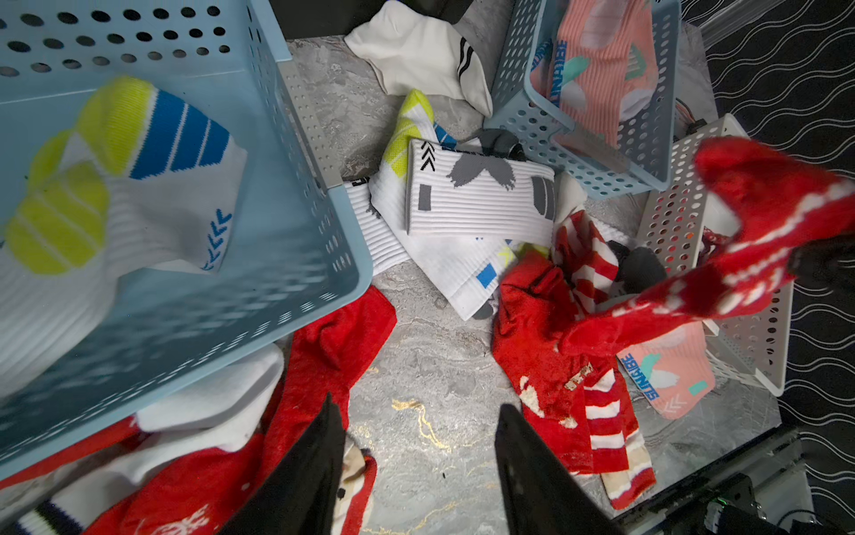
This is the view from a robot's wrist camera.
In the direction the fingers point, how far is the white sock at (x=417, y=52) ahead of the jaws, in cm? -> Looks like 30.4 centimeters.
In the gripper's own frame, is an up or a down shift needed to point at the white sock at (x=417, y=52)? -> It's up.
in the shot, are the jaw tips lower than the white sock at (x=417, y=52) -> Yes.
